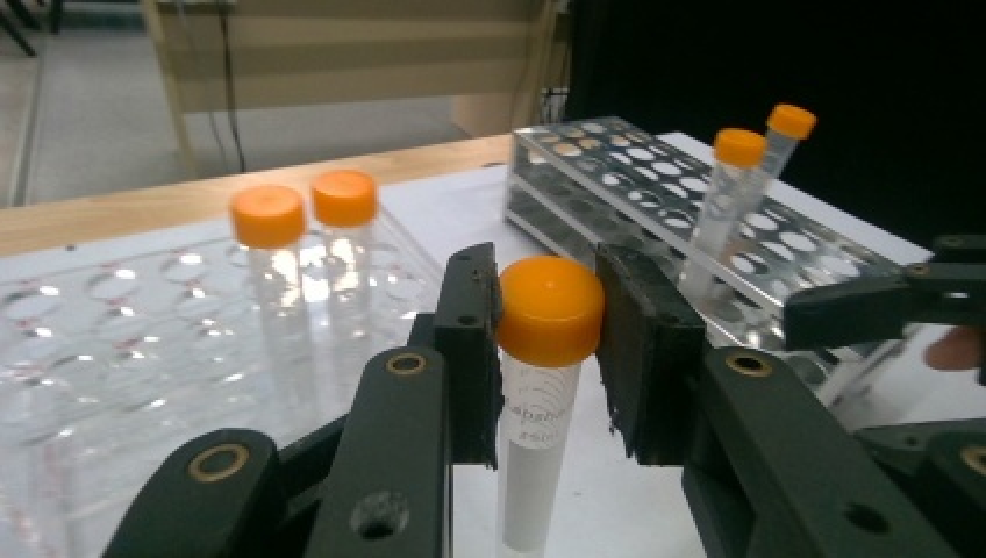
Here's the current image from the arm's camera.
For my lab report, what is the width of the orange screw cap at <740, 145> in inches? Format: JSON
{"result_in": 0.8}
